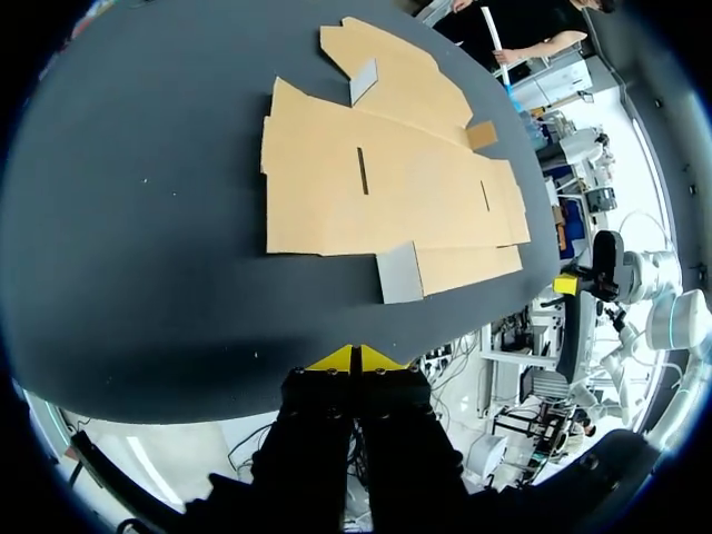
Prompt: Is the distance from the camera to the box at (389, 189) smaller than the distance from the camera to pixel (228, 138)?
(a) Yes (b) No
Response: b

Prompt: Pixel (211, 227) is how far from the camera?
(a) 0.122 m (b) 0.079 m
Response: a

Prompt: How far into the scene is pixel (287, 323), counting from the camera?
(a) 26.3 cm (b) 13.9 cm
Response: b

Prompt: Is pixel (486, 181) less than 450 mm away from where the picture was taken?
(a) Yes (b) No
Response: a

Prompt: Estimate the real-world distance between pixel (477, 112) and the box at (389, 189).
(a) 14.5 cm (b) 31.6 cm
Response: b

